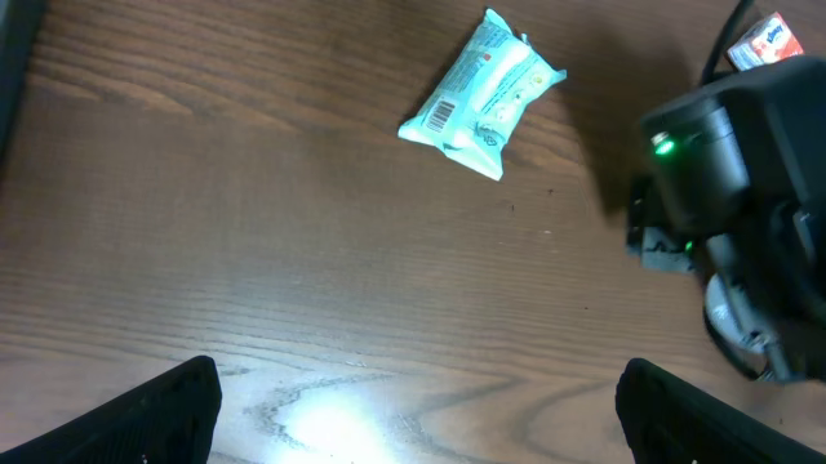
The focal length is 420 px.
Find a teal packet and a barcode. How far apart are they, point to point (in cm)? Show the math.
Teal packet: pixel (500, 76), depth ≈ 31.6 cm
Barcode: pixel (445, 107), depth ≈ 31.1 cm
Offset across the image ≈ 4.9 cm
Depth offset = 31.6 - 31.1 = 0.5 cm
Total distance = sqrt(offset across the image^2 + depth offset^2) = sqrt(4.9^2 + 0.5^2) = 4.9 cm
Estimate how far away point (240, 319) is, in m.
0.31
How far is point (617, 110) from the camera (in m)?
0.38
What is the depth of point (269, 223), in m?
0.31
